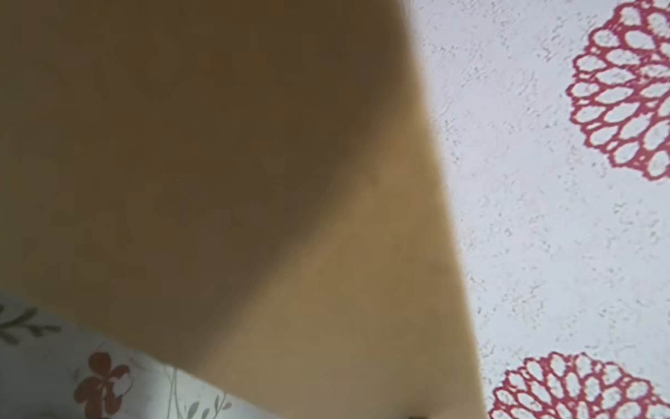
**Question:** From the camera's point of view, which is nearer: the spot at <481, 172> or the spot at <140, 359>?
**Answer:** It looks like the spot at <140, 359> is nearer.

**Question:** From the camera's point of view, which is nearer: the spot at <435, 22> or the spot at <121, 395>?
**Answer:** It looks like the spot at <121, 395> is nearer.

**Question:** From the camera's point of view, which is nearer: the spot at <583, 43> or the spot at <62, 338>?
**Answer:** It looks like the spot at <62, 338> is nearer.

**Question:** What's the depth to the spot at <479, 30>?
**Answer:** Around 55.3 cm.

**Question:** So how far is the spot at <62, 338> from the spot at <479, 30>?
**Answer:** Just about 59.2 cm.

